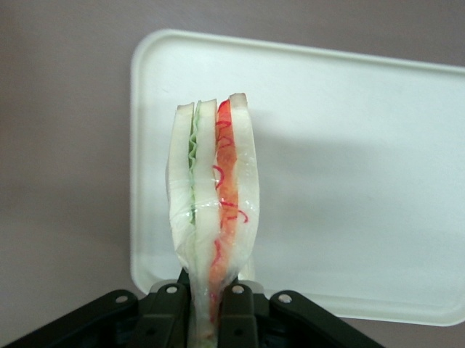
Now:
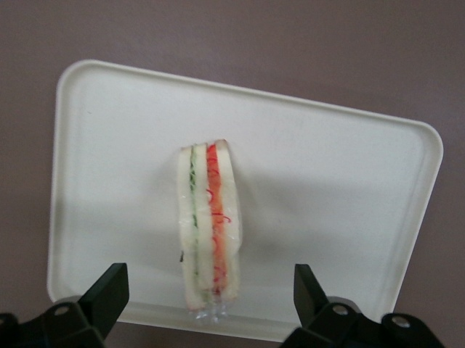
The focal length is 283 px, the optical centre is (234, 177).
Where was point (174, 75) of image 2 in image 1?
[258, 42]
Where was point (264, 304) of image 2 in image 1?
[350, 281]
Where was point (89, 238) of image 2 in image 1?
[170, 224]
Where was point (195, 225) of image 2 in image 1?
moved
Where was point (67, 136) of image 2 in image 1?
[143, 119]
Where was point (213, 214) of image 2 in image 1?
moved
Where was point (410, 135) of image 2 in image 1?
out of view
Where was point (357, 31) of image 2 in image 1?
out of view
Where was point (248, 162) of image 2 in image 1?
[339, 135]
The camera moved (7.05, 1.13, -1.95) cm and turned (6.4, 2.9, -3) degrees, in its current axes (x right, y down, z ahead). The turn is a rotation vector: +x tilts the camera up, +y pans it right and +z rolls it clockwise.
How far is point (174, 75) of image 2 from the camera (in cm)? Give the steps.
Same point in image 1: (258, 42)
Lens distortion: small
Corrected for the turn = (258, 42) rotated by (-6.4, -2.9, 3) degrees = (249, 80)
Parallax in x = 249 - 174 = 75 px
Pixels from centre = 249 - 234 = 15 px
Depth = (focal length × move right - pixels from centre × move ahead) / parallax = (283 × 7.05 - 15 × (-1.95)) / 75 = (1995.15 - (-29.25)) / 75 = 2024.4 / 75 = 27.0 cm
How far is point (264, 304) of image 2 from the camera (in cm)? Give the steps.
Same point in image 1: (350, 281)
Lens distortion: small
Corrected for the turn = (350, 281) rotated by (-6.4, -2.9, 3) degrees = (332, 322)
Parallax in x = 332 - 264 = 68 px
Pixels from centre = 332 - 234 = 98 px
Depth = (focal length × move right - pixels from centre × move ahead) / parallax = (283 × 7.05 - 98 × (-1.95)) / 68 = (1995.15 - (-191.1)) / 68 = 2186.25 / 68 = 32.2 cm
